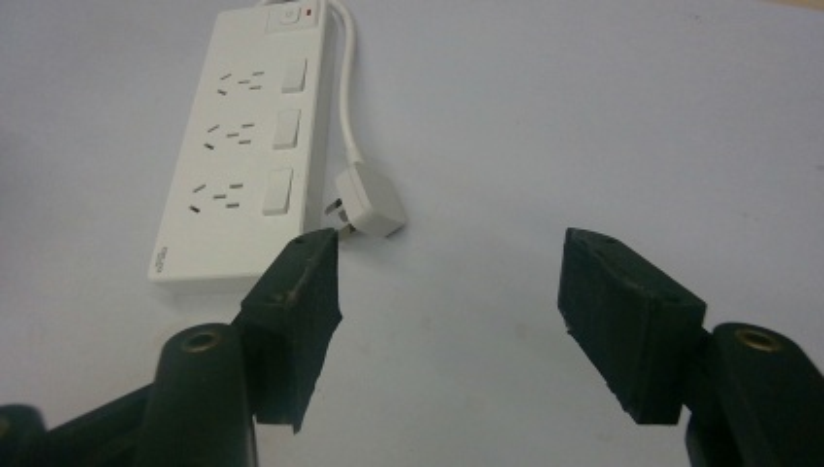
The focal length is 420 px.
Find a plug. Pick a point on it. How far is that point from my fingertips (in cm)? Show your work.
Where the fingertips would meet: pixel (444, 265), depth ≈ 11.2 cm
Plug: pixel (368, 207), depth ≈ 21.4 cm
Ahead = object depth - fingertip depth = 21.4 - 11.2 = 10.2 cm
Right of the fingertips ≈ -3.0 cm
Down from the fingertips ≈ -2.2 cm
Total distance = √(ahead² + right² + down²) = √(10.2² + (-3.0)² + (-2.2)²) = 10.9 cm
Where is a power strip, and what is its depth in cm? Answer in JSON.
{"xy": [243, 203], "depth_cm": 23.8}
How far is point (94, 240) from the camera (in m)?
0.272
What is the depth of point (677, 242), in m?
0.220
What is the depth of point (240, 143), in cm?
25.9
